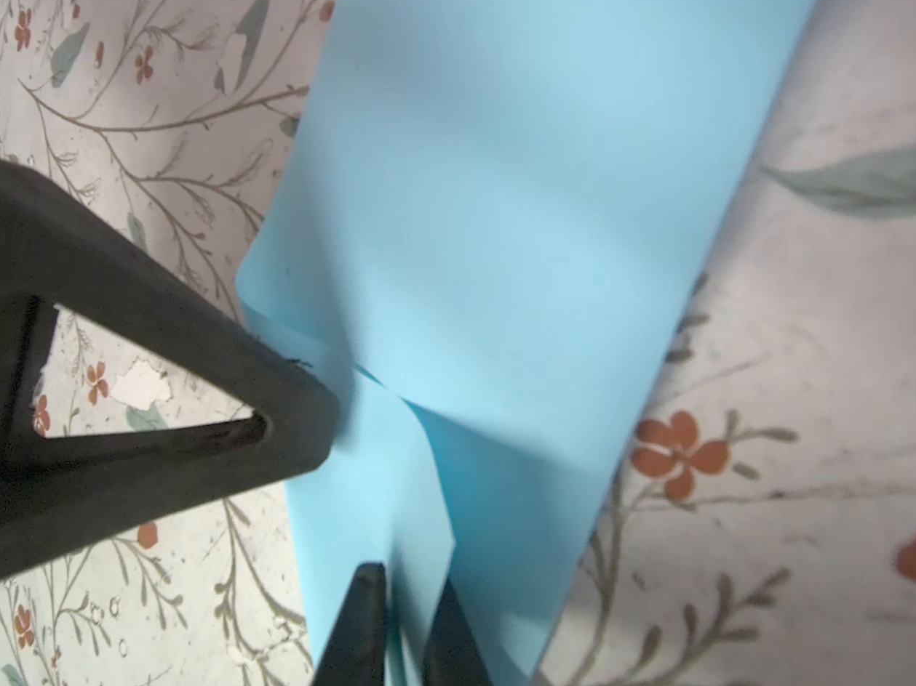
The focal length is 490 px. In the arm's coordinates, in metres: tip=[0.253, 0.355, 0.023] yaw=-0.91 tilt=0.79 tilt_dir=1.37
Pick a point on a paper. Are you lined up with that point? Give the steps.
Paper: at (559, 49)
Where the gripper would land if it went straight down: (406, 588)
Gap right in the image ≈ 0.034 m
Gap up in the image ≈ 0.093 m
Image right, in the arm's axes = (cos(yaw), sin(yaw)) = (cos(-0.91), sin(-0.91)) = (0.614, -0.790)
Image up, in the arm's axes = (-sin(yaw), cos(yaw)) = (0.790, 0.614)
Move = gap right × image right + gap up × image up = 0.034 × (0.614, -0.790) + 0.093 × (0.790, 0.614) = (0.094, 0.030) m
Goal = tip + move = (0.253, 0.355) + (0.094, 0.030) = (0.347, 0.385) m
Length of the move = √(0.094² + 0.030²) = 0.099 m
Lined up (within 0.02 m)? 0.099 ≥ 0.02, so no
